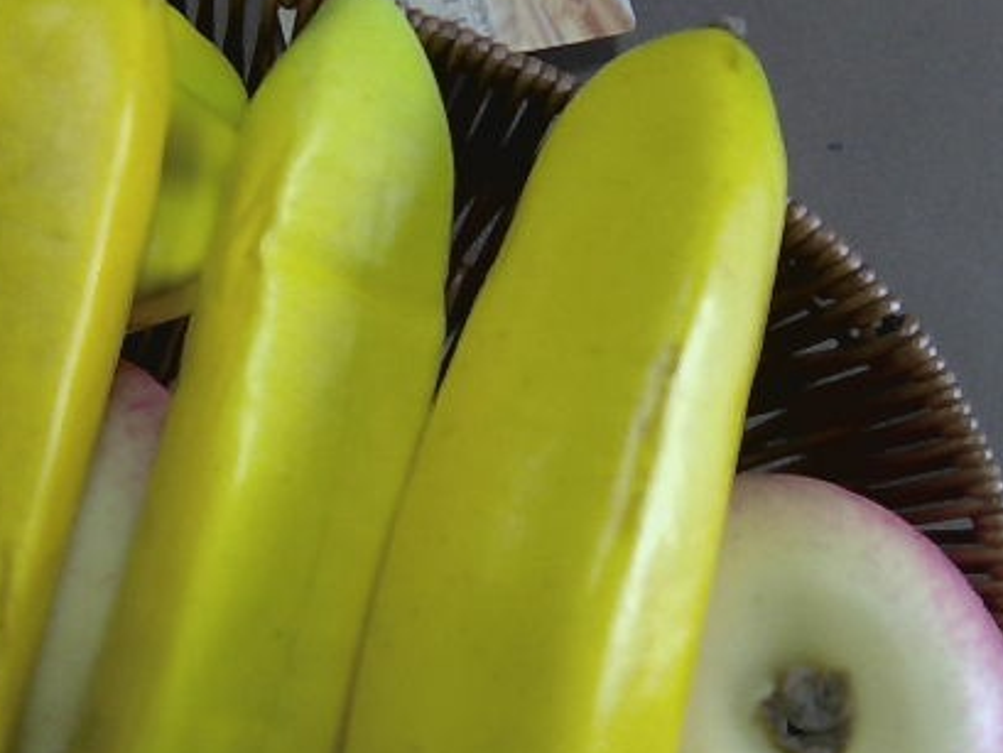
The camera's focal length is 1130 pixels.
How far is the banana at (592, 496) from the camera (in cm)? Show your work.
Real size ≈ 3.9 cm
Endpoints: (415, 462), (721, 521)
Size in the image = √((721 − 415)² + (521 − 462)²) = 312 px
Depth = focal length × real size / size in the image = 1130 × 3.9 / 312 = 14.1 cm
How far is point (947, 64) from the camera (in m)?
0.244
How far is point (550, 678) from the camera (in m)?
0.131
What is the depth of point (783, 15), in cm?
24.4
